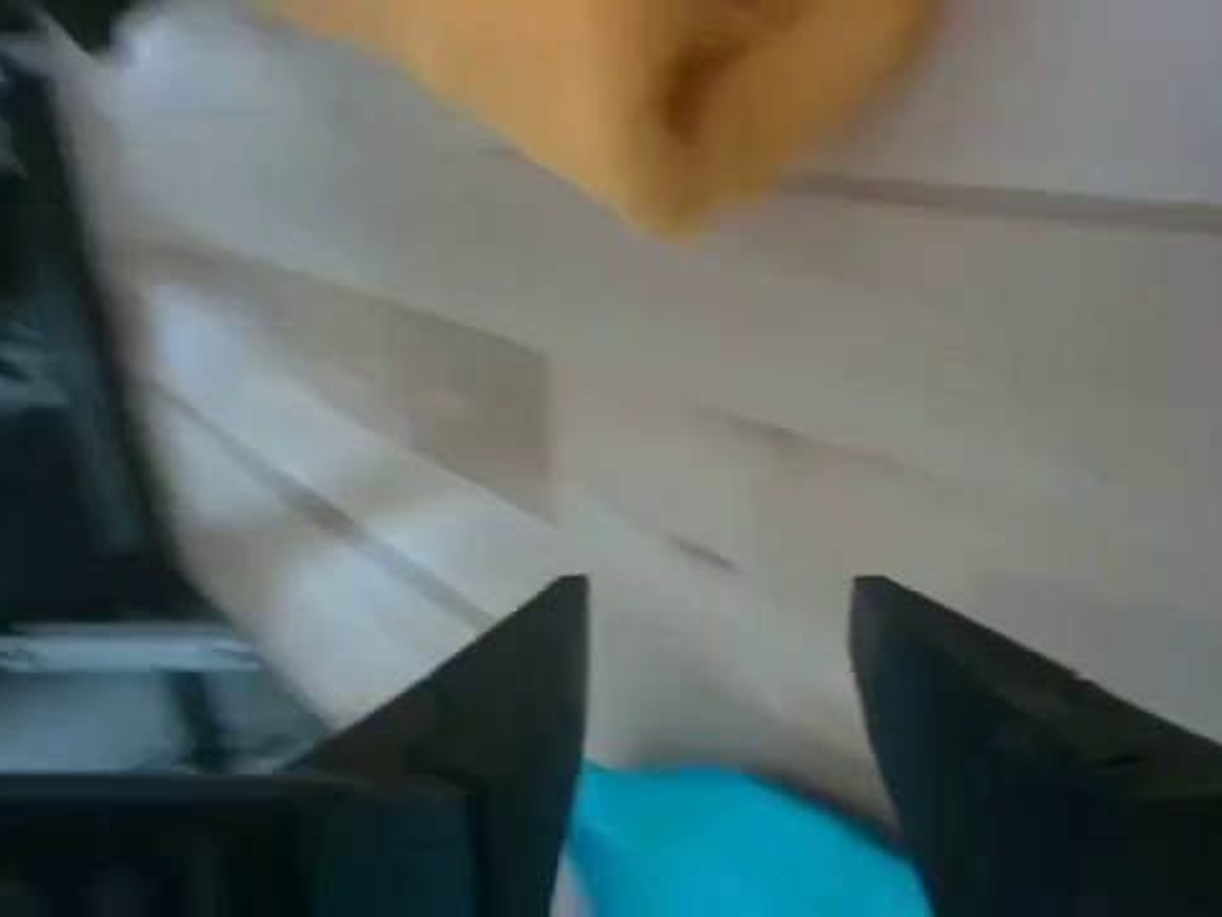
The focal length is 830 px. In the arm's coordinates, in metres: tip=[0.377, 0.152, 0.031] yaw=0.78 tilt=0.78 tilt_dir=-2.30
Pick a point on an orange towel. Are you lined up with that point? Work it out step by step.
Orange towel: at (665, 98)
Where the gripper would land if it went straight down: (889, 497)
Error right in the image ≈ -0.019 m
Error up in the image ≈ 0.062 m
Image right, in the arm's axes = (cos(yaw), sin(yaw)) = (cos(0.78), sin(0.78)) = (0.711, 0.703)
Image up, in the arm's axes = (-sin(yaw), cos(yaw)) = (-0.703, 0.711)
Move = error right × image right + error up × image up = -0.019 × (0.711, 0.703) + 0.062 × (-0.703, 0.711) = (-0.057, 0.031) m
Goal = tip + move = (0.377, 0.152) + (-0.057, 0.031) = (0.320, 0.183) m
Length of the move = √((-0.057)² + 0.031²) = 0.065 m
Lined up (within 0.02 m)? 0.065 ≥ 0.02, so no
